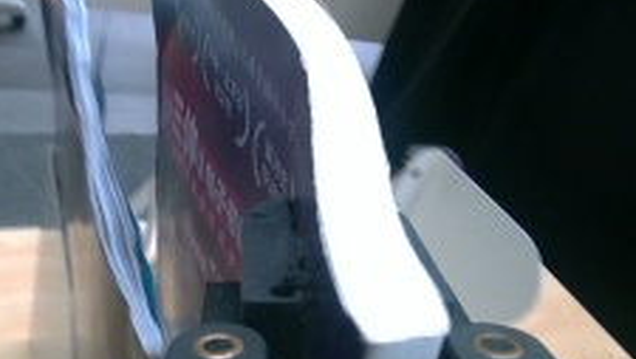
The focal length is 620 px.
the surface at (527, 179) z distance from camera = 166.4 cm.
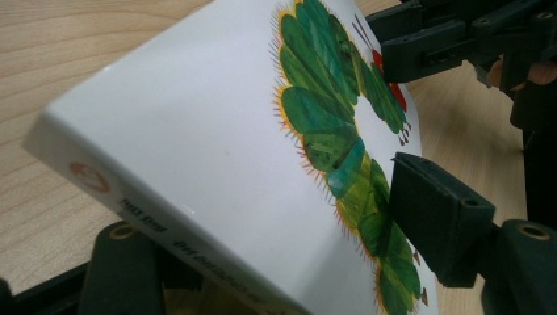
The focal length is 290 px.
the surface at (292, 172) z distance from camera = 6.8 cm.
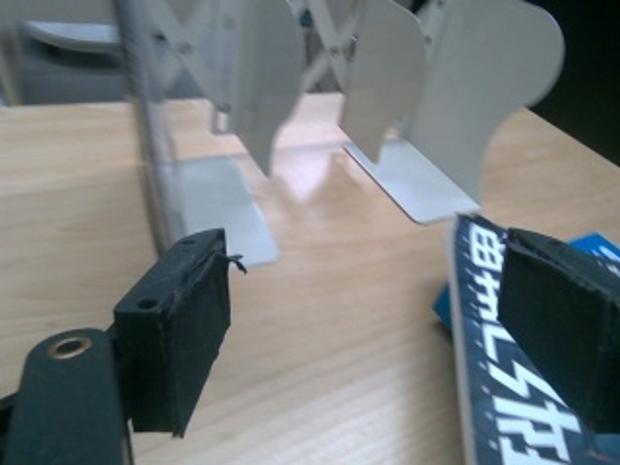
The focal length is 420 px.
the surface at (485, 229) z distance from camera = 29.2 cm.
